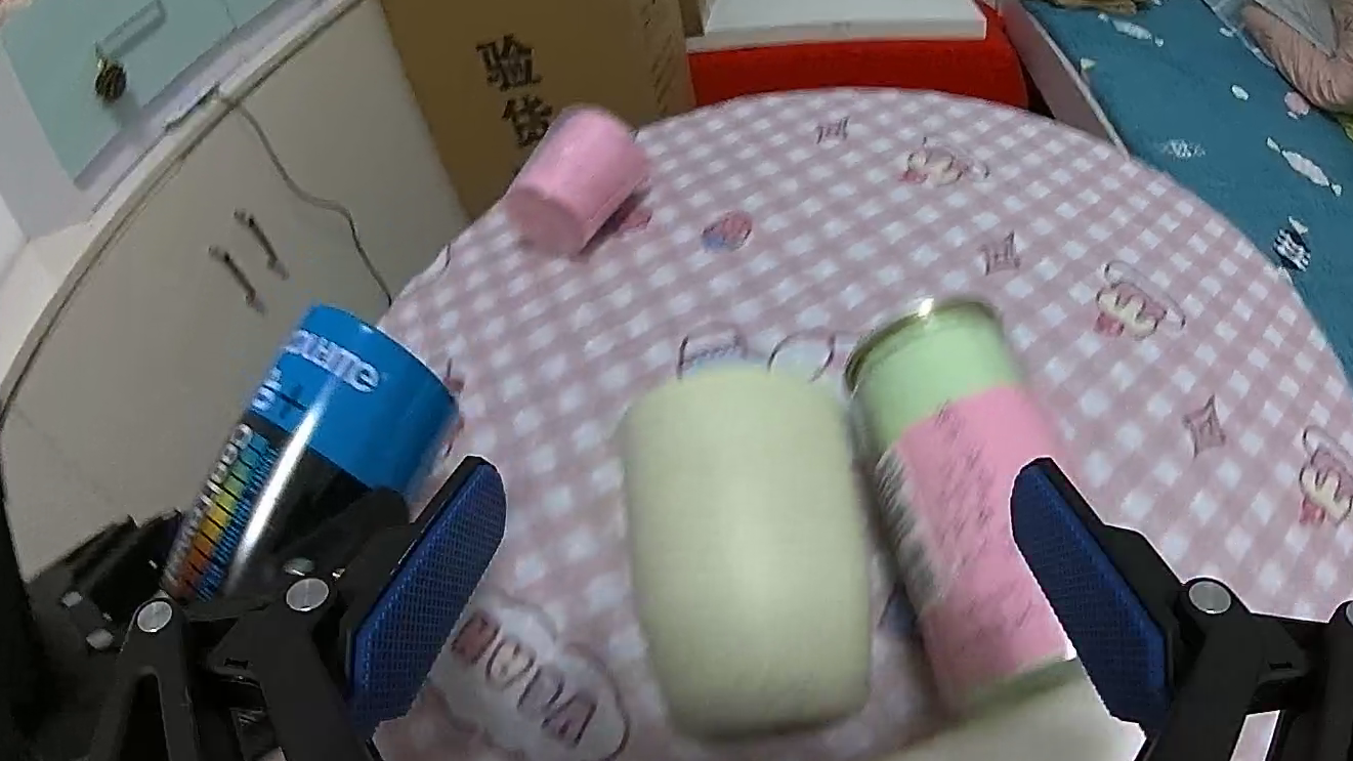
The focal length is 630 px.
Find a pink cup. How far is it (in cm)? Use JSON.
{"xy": [575, 194], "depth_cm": 33.4}
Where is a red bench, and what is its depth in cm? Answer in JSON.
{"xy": [857, 72], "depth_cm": 130.4}
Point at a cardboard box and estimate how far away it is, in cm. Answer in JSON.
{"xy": [539, 32], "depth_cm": 92.0}
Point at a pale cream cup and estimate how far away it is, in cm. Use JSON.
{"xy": [744, 552], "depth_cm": 16.2}
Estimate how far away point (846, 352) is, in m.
0.291
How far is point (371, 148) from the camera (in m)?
0.920
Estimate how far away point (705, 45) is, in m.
1.322
